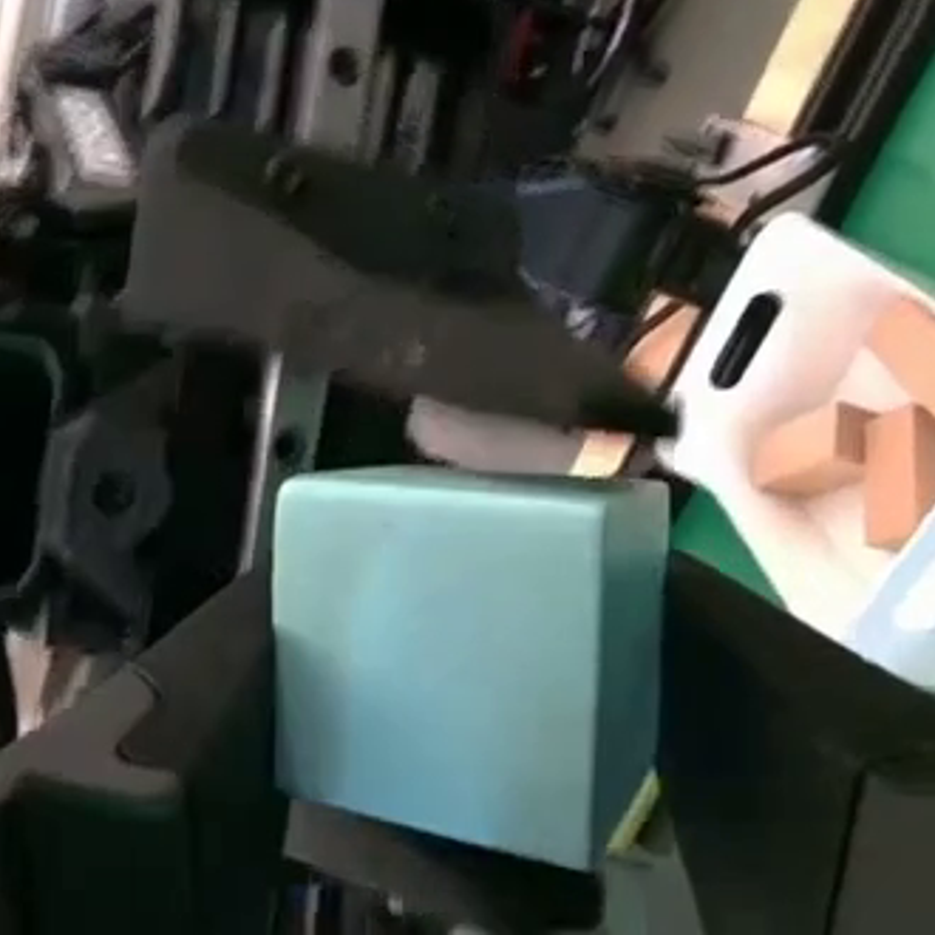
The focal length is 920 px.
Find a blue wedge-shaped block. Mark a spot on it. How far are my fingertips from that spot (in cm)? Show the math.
Where the fingertips would meet: at (450, 587), depth ≈ 10.9 cm
Blue wedge-shaped block: at (466, 582), depth ≈ 7.9 cm
Forward = object depth − fingertip depth = 7.9 − 10.9 = -3.0 cm
Right of the fingertips ≈ -0.2 cm
Down from the fingertips ≈ -0.6 cm
Straight-line distance = √(forward² + right² + down²) = √((-3.0)² + (-0.2)² + (-0.6)²) = 3.1 cm
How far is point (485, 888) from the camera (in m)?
0.09
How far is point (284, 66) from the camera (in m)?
0.15
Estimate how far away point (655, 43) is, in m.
3.17
